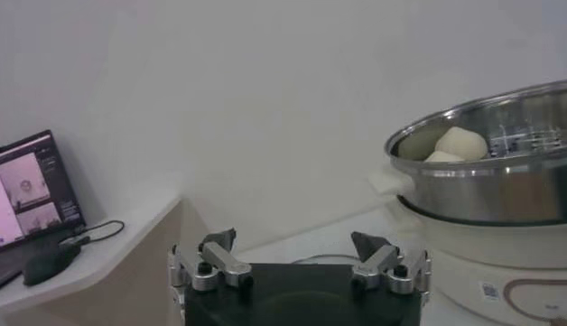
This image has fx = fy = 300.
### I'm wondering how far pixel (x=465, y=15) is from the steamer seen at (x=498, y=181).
494 mm.

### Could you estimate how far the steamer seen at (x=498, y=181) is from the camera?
277 mm.

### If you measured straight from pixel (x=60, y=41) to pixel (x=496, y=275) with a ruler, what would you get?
933 mm.

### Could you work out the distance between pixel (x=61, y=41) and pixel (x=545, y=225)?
932 mm.

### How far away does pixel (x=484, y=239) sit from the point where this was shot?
313 mm.

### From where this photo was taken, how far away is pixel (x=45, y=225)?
734 mm.

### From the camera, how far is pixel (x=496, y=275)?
325 mm.

